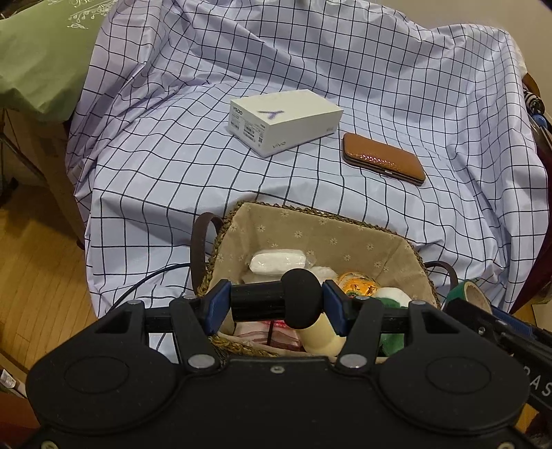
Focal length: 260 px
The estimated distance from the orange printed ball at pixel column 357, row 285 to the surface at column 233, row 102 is 30 cm.
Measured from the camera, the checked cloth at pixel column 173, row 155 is 34 cm away.
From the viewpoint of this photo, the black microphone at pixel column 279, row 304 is 13 cm away.
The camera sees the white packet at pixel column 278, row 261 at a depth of 27 cm.
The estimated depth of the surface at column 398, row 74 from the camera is 49 cm.
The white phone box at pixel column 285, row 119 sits 34 cm from the camera.
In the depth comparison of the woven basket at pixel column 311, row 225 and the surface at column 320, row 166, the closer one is the woven basket at pixel column 311, row 225.
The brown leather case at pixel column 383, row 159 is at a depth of 39 cm.
